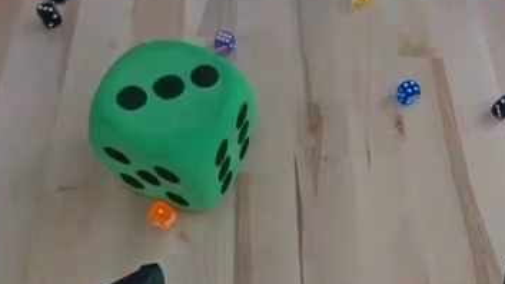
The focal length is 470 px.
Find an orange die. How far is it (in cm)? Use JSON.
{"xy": [160, 214], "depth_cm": 30.4}
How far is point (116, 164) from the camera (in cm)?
27.5
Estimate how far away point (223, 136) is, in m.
0.264
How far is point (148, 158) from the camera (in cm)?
25.7
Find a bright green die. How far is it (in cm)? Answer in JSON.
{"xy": [173, 111], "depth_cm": 25.5}
